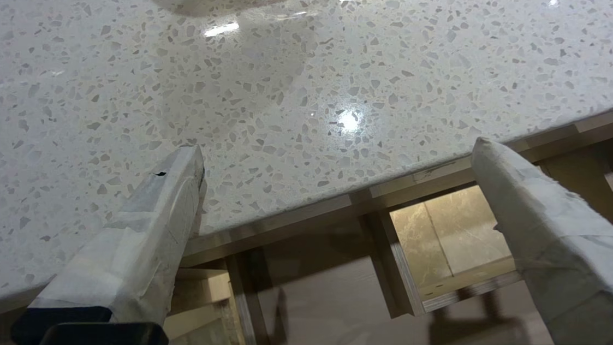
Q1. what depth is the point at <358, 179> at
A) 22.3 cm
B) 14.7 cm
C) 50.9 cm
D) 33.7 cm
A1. B

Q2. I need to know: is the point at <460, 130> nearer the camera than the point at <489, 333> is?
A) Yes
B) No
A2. A

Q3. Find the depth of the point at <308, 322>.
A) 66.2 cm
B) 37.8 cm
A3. A

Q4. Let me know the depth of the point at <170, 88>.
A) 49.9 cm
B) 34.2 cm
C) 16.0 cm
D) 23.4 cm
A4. C

